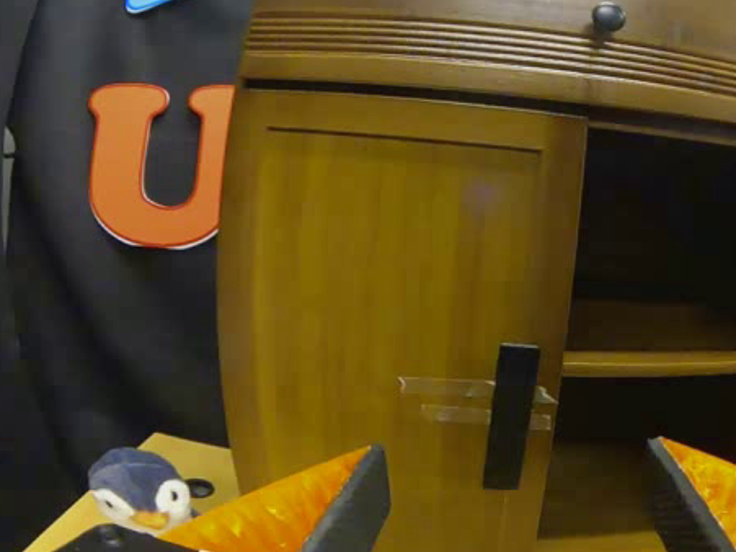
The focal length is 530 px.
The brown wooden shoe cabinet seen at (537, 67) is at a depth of 322 mm.
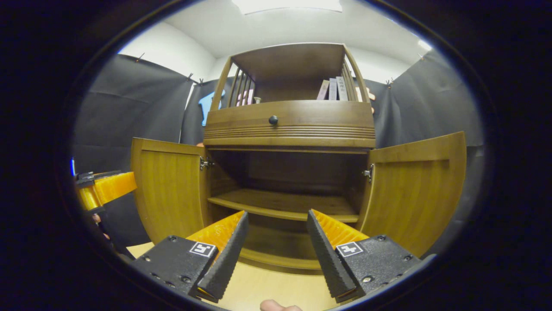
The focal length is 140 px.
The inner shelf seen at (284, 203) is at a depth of 499 mm.
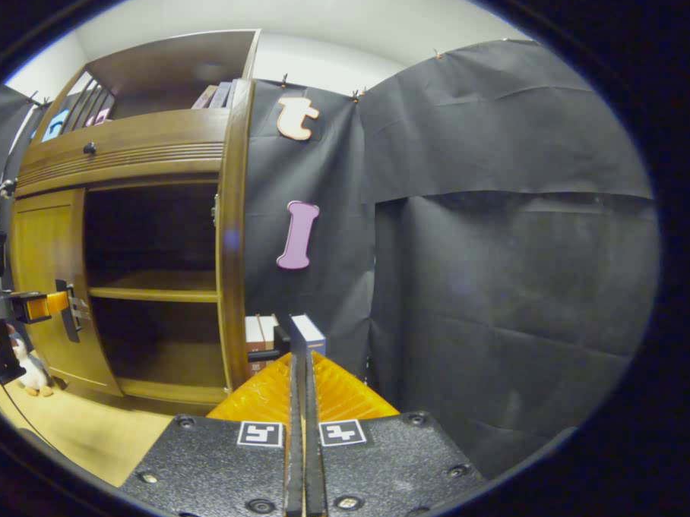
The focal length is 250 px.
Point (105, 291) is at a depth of 274 mm.
